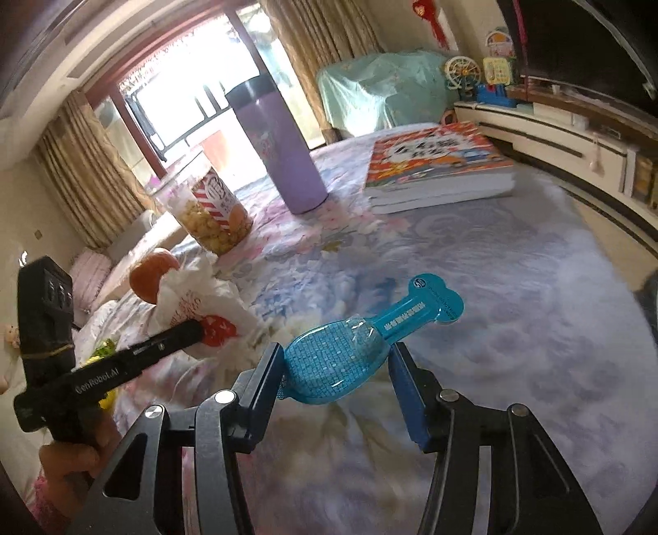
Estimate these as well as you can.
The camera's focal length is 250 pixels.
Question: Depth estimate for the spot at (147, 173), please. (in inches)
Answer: 67.8 in

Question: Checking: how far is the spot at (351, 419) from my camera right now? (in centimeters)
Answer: 12.0 cm

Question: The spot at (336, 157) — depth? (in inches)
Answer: 16.6 in

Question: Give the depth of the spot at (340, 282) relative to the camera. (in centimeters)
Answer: 19.8 cm

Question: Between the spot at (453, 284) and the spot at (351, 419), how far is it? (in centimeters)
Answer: 10.4 cm

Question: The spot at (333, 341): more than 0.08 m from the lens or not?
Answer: yep

